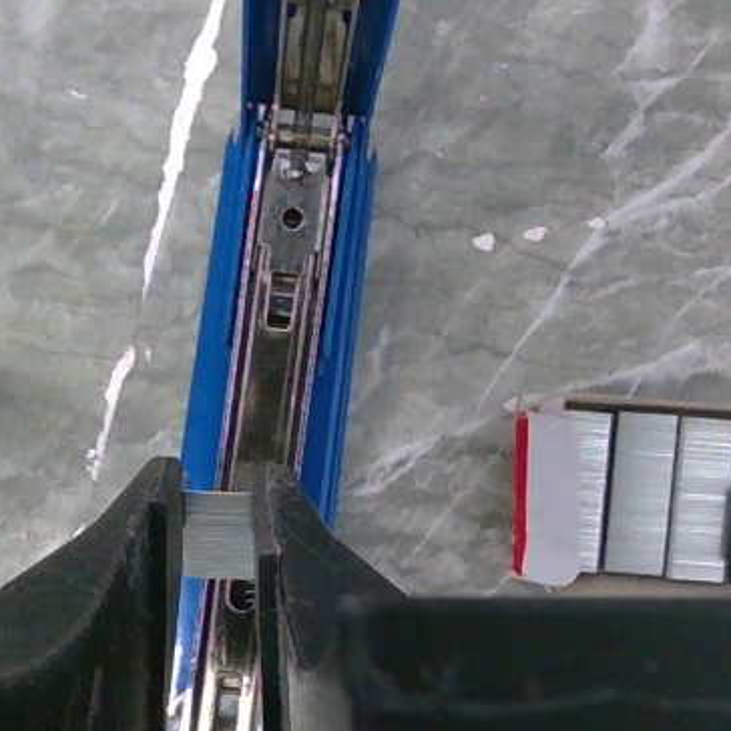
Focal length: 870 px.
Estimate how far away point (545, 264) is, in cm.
18.8
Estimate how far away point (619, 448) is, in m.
0.184
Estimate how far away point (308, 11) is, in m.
0.133
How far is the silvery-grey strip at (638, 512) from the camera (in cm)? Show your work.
Real size ≈ 3.4 cm
Endpoints: (633, 572), (647, 412)
Size in pixels = √((647 − 633)² + (572 − 412)²) = 161 px
Distance from the camera = focal length × real size ÷ size in pixels = 870 × 3.4 ÷ 161 = 18.4 cm
